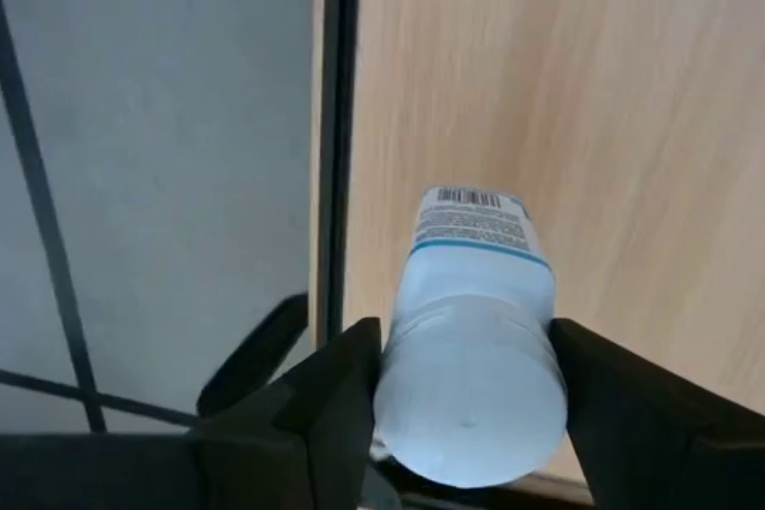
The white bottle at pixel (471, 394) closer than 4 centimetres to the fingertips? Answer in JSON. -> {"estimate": true}
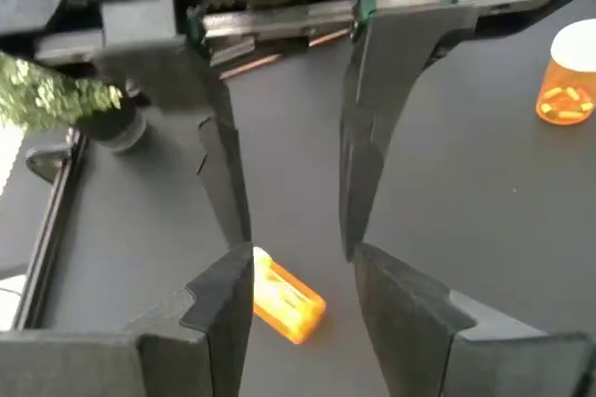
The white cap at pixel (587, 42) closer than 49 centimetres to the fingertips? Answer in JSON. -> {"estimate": true}
